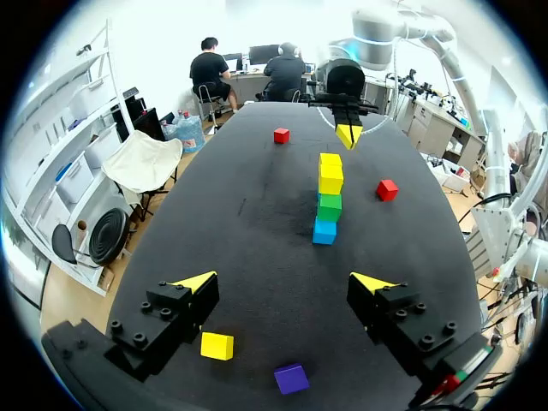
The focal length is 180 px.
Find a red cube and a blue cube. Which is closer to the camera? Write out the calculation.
Red cube: pixel (387, 190), depth ~ 30.1 cm
Blue cube: pixel (324, 229), depth ~ 24.8 cm
Compare the depths: 24.8 < 30.1
Closer to the camera: blue cube
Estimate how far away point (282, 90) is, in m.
1.62
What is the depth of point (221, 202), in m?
0.32
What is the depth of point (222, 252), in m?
0.26
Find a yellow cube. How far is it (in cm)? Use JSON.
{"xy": [331, 179], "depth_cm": 23.1}
